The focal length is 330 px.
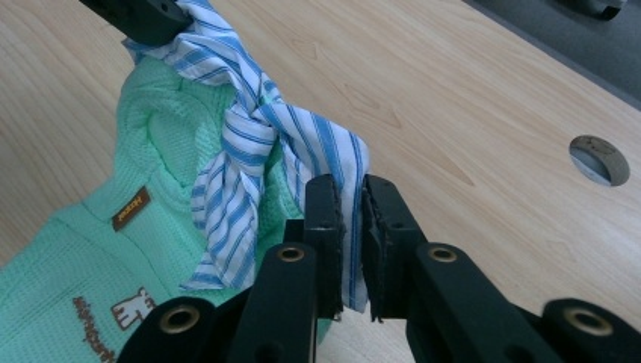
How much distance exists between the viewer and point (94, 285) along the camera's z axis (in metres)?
0.166

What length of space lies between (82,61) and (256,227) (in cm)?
27.1

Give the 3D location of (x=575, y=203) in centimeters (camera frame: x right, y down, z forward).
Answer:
(19.3, 1.7, 24.6)

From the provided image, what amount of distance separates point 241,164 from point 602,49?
157.8cm

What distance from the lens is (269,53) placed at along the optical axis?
290 millimetres

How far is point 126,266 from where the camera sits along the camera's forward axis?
0.553ft

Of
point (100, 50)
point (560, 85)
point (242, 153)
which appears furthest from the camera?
point (560, 85)

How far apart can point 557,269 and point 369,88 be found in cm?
19.3

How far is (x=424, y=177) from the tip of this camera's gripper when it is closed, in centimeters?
15.0

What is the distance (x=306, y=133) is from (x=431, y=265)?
45mm

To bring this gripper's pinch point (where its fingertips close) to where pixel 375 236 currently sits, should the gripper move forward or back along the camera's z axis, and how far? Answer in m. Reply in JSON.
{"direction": "back", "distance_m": 0.034}

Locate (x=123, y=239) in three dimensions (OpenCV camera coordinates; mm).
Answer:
(-104, 31, 173)

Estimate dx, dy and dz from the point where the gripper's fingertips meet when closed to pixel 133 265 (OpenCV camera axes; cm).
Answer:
(-10.5, 3.7, 5.6)

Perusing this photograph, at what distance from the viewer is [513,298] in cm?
20.9

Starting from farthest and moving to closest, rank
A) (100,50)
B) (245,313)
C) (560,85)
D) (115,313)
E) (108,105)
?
(560,85) → (100,50) → (108,105) → (115,313) → (245,313)

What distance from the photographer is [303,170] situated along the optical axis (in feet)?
0.303

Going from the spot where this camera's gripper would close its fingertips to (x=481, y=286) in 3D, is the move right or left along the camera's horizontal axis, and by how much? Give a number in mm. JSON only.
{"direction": "right", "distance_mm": 21}

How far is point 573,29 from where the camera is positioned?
1219mm

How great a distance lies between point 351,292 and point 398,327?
12.6 centimetres

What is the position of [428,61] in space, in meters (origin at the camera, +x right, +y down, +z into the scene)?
(0.101, -0.111, 0.303)

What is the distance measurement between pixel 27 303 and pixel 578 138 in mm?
398

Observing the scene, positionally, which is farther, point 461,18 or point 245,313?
point 461,18

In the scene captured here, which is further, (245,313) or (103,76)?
(103,76)

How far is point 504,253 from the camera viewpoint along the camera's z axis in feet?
0.732

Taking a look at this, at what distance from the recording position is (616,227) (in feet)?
0.785

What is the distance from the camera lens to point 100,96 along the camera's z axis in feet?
0.834

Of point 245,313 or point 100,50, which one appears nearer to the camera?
point 245,313
